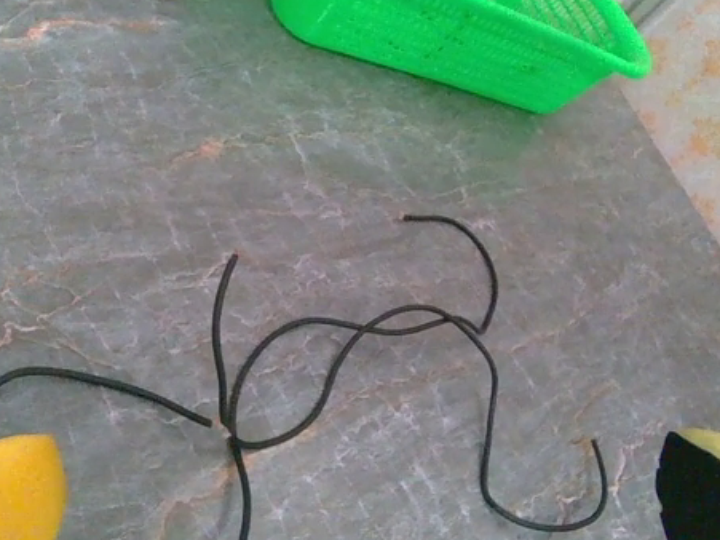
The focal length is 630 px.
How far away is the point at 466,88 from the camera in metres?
0.536

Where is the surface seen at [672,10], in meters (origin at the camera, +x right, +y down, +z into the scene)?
(0.397, -0.329, 0.780)

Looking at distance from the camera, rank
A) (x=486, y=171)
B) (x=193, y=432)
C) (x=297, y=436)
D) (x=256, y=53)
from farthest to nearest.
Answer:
(x=486, y=171), (x=256, y=53), (x=297, y=436), (x=193, y=432)

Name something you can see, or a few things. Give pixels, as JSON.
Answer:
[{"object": "black cable", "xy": [404, 312]}]

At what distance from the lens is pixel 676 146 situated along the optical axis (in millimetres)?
772

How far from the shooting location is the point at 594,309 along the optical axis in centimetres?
47.3

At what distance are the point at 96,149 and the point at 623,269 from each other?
0.418 m

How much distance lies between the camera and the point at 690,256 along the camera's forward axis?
61.0 centimetres

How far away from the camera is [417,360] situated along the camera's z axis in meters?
0.353

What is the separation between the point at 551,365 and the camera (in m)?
0.412

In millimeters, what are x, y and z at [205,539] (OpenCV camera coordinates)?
(-60, 103, 246)

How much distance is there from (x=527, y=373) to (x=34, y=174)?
0.299m

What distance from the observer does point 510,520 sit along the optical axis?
1.063 ft

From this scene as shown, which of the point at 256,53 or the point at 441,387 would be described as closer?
the point at 441,387

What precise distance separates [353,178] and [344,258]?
6.8cm

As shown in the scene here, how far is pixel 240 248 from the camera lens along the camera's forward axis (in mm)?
329

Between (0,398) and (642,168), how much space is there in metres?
0.633

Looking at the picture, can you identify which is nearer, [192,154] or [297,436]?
[297,436]
